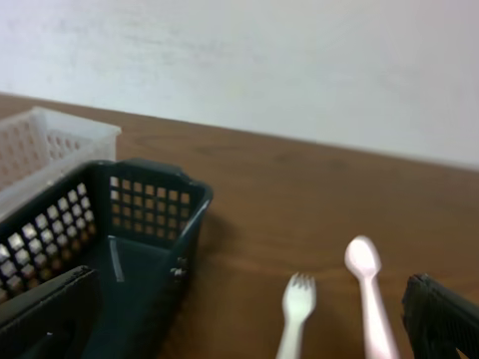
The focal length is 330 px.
Q: i need the depth for the pale utensil at (362,260)
[centimeters] Reply in plain English.
A: The range from the camera to the pale utensil at (362,260) is 34.4cm.
Q: left or right for the pale utensil at (362,260)
Reply in plain English.
A: The pale utensil at (362,260) is positioned to the gripper's right.
